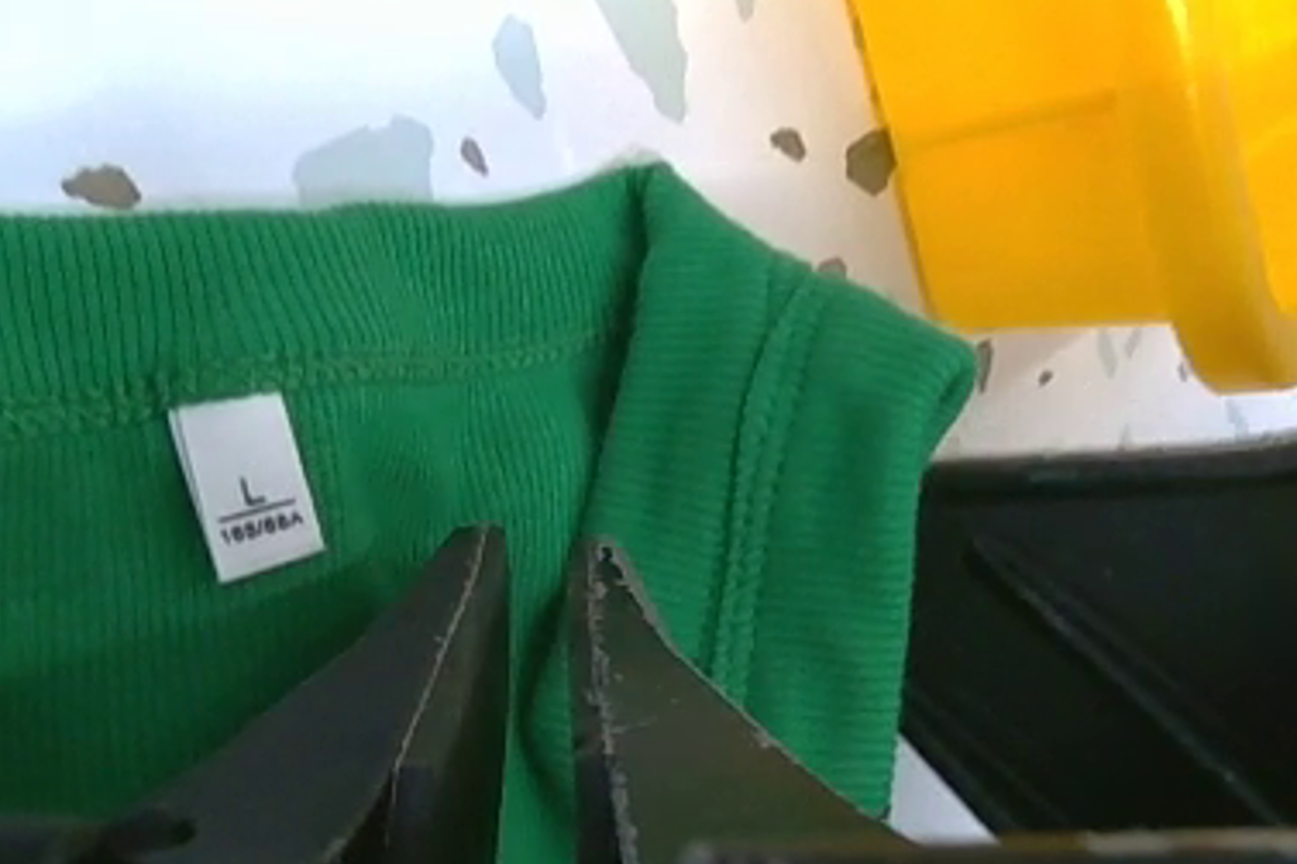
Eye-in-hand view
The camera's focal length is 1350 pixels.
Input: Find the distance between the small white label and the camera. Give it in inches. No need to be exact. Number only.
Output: 5
